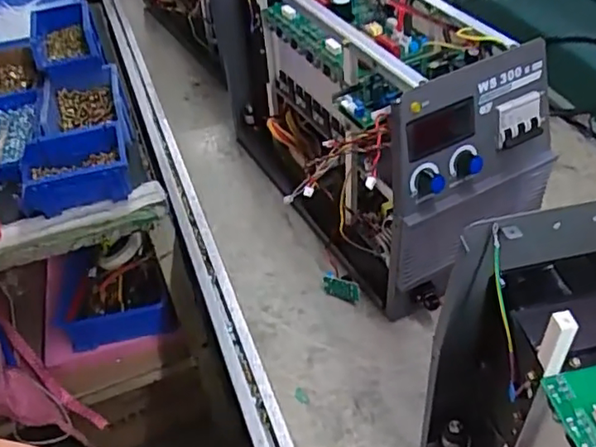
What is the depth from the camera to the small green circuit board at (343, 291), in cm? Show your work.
Edge pixels: (322, 281), (359, 295)
Physical size across the view ≈ 4.9 cm
Apparent size = √((359 - 322)² + (295 - 281)²) = 40 px
Focal length ≈ 590 px
Distance from the camera = focal length × physical size / apparent size = 590 × 4.9 / 40 = 72.3 cm
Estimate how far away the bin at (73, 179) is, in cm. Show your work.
Edge pixels: (21, 184), (128, 160)
Physical size across the view ≈ 16.1 cm
Apparent size = √((128 - 21)² + (184 - 160)²) = 110 px
Distance from the camera = focal length × physical size / apparent size = 590 × 16.1 / 110 = 86.4 cm
